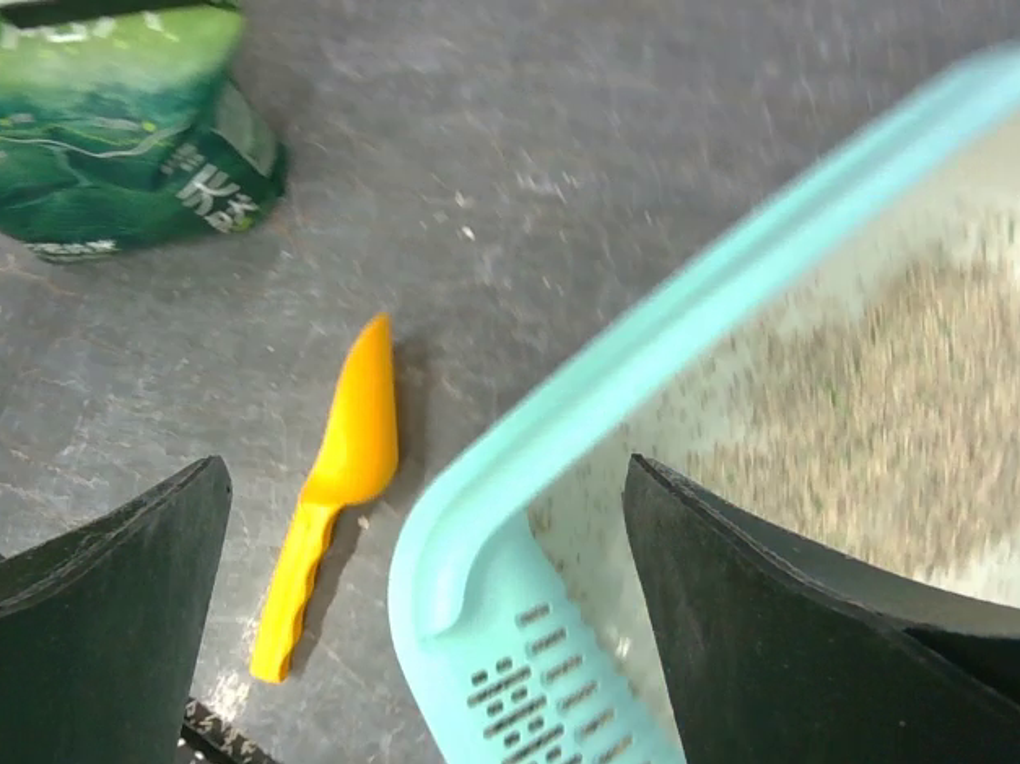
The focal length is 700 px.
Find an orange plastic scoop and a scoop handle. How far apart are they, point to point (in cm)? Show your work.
Orange plastic scoop: at (358, 455), depth ≈ 40.0 cm
Scoop handle: at (314, 516), depth ≈ 41.5 cm
Difference across the image ≈ 4.6 cm
Depth difference = 41.5 − 40.0 = 1.5 cm
Distance = √(difference across the image² + depth difference²) = √(4.6² + 1.5²) = 4.8 cm
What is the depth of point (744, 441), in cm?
40.8
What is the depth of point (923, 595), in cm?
7.9
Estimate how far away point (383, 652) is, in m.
0.426
